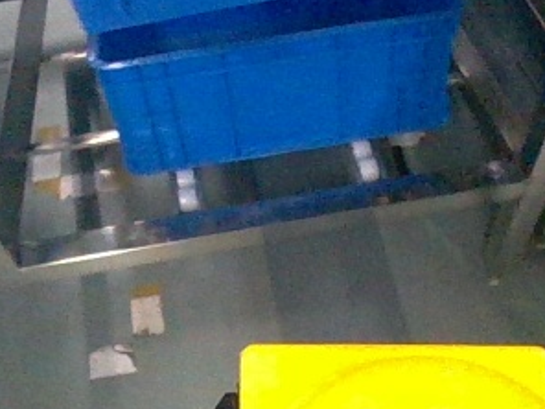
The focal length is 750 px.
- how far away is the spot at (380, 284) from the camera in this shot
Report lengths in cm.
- 115.1 cm
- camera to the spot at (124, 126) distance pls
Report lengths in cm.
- 89.6 cm
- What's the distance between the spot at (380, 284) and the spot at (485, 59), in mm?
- 368 mm
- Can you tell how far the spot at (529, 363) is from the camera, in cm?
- 7.9 cm
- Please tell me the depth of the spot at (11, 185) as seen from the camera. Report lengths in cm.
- 97.3 cm
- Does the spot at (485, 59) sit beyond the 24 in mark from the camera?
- yes
